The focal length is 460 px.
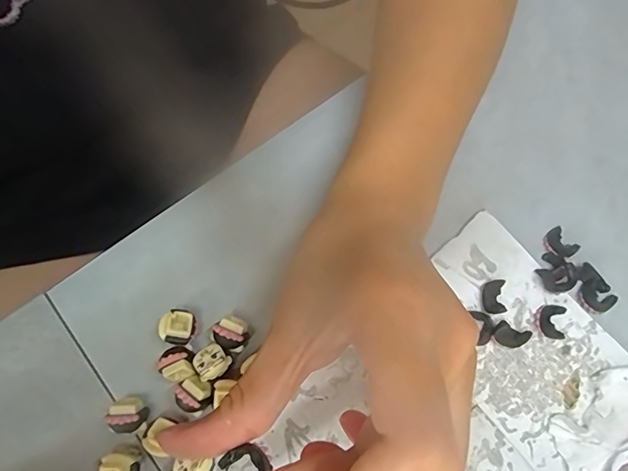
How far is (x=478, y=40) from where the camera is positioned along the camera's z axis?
0.222 metres

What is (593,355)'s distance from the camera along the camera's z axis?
19.8 cm

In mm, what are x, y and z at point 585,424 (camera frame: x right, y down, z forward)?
(120, 83, 185)

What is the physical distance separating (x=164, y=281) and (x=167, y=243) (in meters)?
0.020

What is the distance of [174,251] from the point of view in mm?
238

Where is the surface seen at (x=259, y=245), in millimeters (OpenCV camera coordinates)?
(-28, 6, 240)

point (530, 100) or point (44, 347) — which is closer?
point (44, 347)

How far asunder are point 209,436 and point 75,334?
118mm

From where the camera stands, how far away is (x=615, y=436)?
0.181 meters

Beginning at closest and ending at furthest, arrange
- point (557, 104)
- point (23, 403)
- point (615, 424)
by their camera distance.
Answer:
point (615, 424)
point (23, 403)
point (557, 104)

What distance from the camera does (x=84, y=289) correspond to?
234 millimetres

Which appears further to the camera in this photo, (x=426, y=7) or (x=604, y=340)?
(x=426, y=7)

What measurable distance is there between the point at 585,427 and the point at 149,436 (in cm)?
18.8

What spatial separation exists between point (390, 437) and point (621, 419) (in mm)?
152

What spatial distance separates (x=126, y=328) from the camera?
0.228 meters

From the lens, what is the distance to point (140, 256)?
239 millimetres

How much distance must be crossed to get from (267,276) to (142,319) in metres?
0.064

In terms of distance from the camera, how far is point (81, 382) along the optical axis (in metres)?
0.215

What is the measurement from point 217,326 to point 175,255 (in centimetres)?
5.2

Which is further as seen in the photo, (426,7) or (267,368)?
(426,7)

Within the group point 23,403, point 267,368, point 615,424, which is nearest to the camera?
point 267,368

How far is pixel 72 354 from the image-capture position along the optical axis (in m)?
0.220

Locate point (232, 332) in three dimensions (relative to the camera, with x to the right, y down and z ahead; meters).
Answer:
(-0.036, 0.044, 0.204)
